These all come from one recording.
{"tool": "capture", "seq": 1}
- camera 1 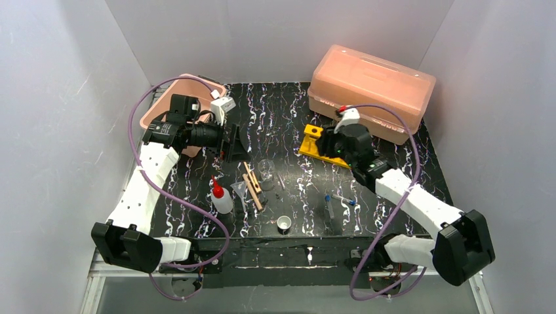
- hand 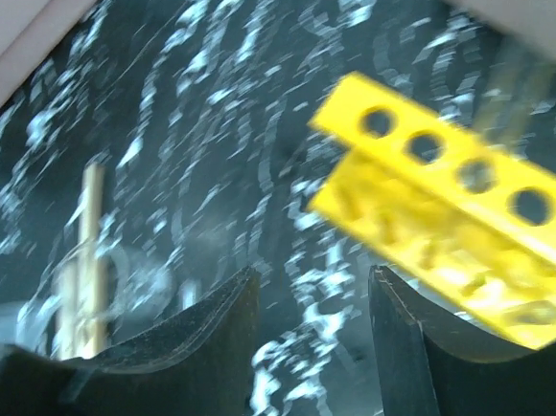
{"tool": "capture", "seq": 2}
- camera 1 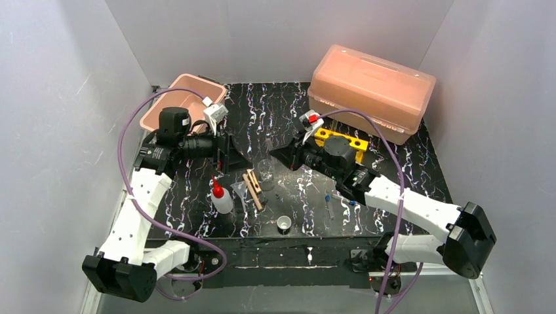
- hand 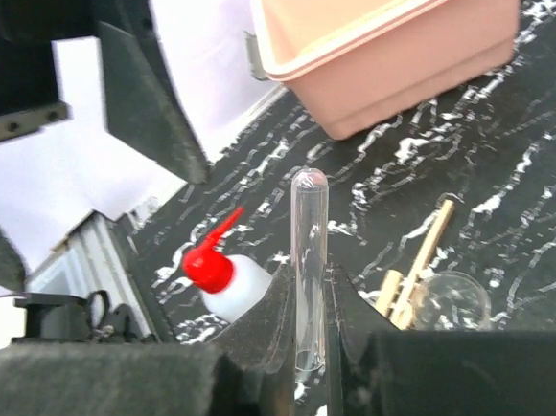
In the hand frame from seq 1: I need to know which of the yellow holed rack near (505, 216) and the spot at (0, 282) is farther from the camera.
the spot at (0, 282)
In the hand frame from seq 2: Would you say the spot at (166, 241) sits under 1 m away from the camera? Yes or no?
yes
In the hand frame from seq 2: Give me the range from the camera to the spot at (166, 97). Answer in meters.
0.210 m
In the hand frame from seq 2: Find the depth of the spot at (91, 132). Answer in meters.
0.663 m
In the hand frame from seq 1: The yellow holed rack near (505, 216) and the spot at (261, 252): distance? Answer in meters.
0.192 m
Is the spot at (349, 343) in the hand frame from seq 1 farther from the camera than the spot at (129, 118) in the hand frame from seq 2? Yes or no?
yes
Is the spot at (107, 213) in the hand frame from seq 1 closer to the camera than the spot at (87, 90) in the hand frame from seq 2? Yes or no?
yes
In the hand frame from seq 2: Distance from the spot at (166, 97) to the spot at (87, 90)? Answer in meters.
0.486 m
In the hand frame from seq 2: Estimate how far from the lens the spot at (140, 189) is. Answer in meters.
0.750 m
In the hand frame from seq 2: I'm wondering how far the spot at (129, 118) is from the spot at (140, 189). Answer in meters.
0.547 m
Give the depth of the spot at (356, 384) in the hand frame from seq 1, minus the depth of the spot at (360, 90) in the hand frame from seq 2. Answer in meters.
-0.187 m
